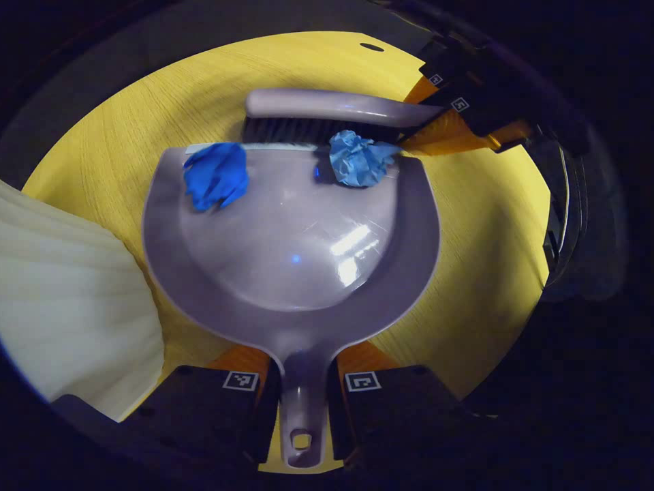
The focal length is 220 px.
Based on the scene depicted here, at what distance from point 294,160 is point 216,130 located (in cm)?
8.7

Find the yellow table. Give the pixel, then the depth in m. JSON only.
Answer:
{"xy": [478, 224], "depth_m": 0.212}

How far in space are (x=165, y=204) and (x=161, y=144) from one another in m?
0.094

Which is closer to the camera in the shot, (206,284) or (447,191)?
(206,284)

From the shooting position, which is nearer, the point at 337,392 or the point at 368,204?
the point at 337,392

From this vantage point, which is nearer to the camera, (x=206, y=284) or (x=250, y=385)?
(x=250, y=385)

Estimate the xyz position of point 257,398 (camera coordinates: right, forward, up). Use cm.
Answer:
(-2.4, 6.0, -6.6)

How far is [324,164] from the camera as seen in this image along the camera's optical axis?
164mm

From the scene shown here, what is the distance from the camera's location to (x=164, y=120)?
0.475 ft

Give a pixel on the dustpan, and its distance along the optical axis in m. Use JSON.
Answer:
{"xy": [288, 253], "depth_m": 0.154}

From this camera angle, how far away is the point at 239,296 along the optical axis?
139mm

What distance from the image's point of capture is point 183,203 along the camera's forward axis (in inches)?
5.36

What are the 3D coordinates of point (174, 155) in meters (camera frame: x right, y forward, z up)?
(-0.115, 0.124, 0.081)

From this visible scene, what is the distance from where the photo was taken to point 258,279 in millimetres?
146

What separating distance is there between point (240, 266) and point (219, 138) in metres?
0.131

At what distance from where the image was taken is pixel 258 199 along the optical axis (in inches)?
6.01

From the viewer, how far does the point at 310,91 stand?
0.107 metres

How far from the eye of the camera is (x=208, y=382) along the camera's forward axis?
0.203ft

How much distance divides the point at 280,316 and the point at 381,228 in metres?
0.107
